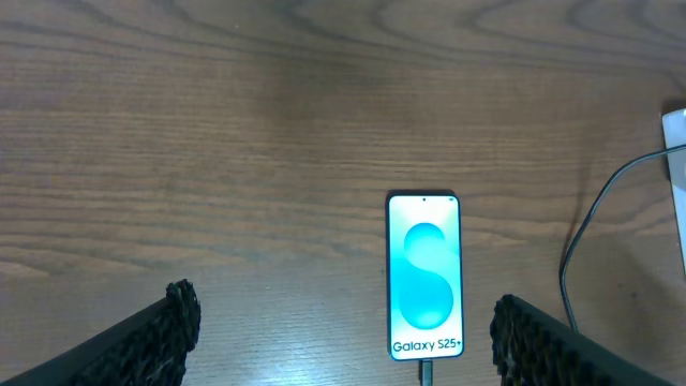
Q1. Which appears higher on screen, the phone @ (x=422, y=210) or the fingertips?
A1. In the picture, the phone @ (x=422, y=210) appears higher than the fingertips.

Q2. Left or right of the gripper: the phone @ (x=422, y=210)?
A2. The phone @ (x=422, y=210)? right.

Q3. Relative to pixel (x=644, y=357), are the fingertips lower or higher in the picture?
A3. The fingertips are higher in the picture.

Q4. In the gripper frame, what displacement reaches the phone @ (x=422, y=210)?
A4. Move 7.6 cm to the right, 9.4 cm down and 23.0 cm forward.

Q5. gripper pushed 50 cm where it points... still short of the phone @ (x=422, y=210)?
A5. No

